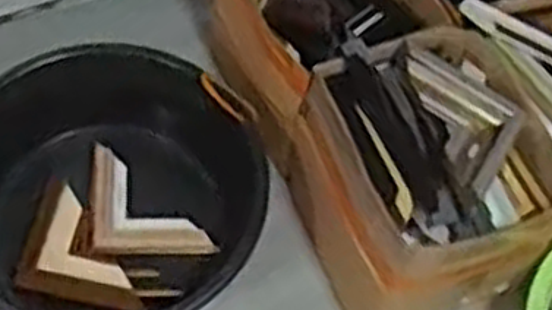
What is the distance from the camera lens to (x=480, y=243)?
51.96 inches

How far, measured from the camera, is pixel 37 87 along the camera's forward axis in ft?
5.13

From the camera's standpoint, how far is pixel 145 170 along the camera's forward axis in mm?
1595

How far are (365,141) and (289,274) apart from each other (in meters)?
0.25

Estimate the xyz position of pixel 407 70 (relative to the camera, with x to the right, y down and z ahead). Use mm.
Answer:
(179, -115, 1392)

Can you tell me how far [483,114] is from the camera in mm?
1381

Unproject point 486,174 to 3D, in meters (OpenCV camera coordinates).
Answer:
(0.272, 0.025, 1.336)

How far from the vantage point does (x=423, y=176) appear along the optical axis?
1341 mm

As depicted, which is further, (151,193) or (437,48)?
(151,193)

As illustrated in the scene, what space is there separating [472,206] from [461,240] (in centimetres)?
4.6

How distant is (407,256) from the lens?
4.290 feet

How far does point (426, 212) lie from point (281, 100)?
299 mm

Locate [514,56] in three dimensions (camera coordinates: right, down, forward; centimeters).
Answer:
(33.8, -14.1, 145.6)

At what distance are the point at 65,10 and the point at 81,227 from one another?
41.5cm

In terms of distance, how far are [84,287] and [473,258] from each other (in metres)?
0.56

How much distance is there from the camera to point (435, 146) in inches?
53.46

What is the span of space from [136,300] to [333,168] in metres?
0.35

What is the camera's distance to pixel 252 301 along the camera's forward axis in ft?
4.93

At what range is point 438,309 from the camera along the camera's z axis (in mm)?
1494
